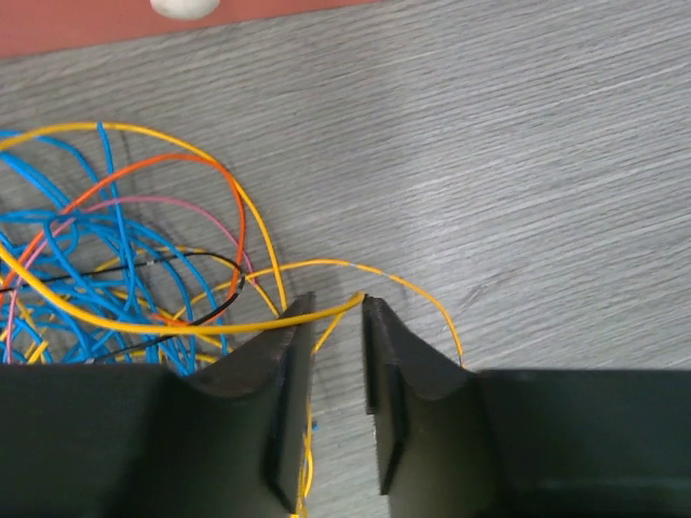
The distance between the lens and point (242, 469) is 6.1 cm.
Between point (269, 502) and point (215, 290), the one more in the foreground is point (269, 502).
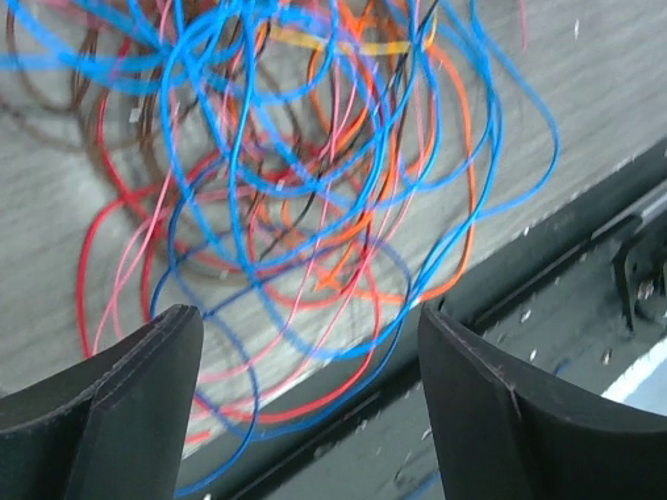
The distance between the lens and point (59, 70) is 16.9 cm.
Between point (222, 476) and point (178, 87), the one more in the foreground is point (178, 87).
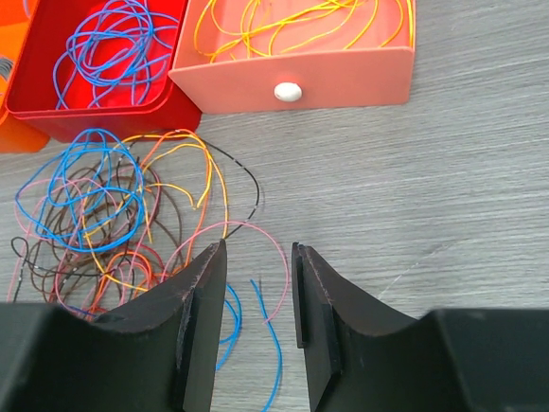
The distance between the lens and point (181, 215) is 32.7 cm.
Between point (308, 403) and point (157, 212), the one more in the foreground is point (308, 403).
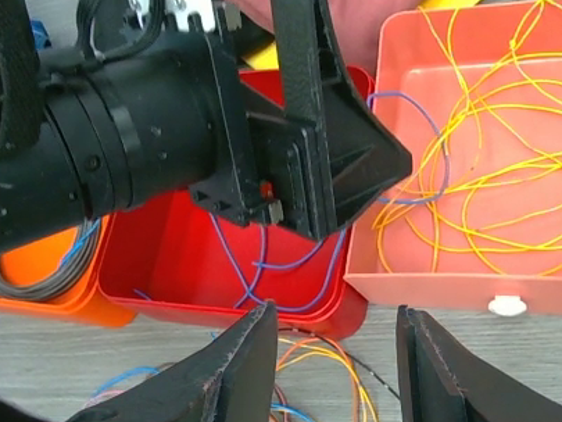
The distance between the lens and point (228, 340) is 11.6 cm.
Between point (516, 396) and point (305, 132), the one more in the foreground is point (516, 396).
